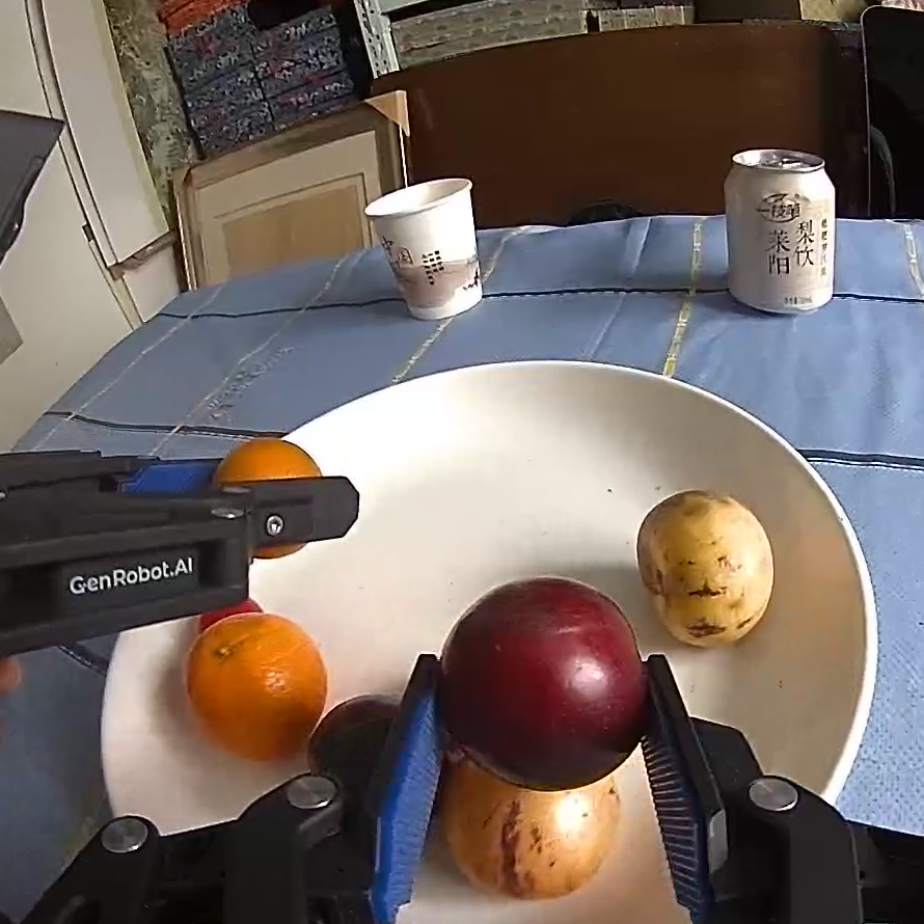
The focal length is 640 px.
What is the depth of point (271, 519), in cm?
15.5
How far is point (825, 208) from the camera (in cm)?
30.2
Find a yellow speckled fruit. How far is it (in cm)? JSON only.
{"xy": [705, 550], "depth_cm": 17.1}
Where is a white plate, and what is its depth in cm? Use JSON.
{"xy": [486, 476], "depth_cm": 27.3}
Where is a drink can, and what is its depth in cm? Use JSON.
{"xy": [780, 194], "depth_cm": 29.5}
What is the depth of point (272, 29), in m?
1.048
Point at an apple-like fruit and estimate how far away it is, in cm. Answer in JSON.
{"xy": [543, 673], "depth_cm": 10.3}
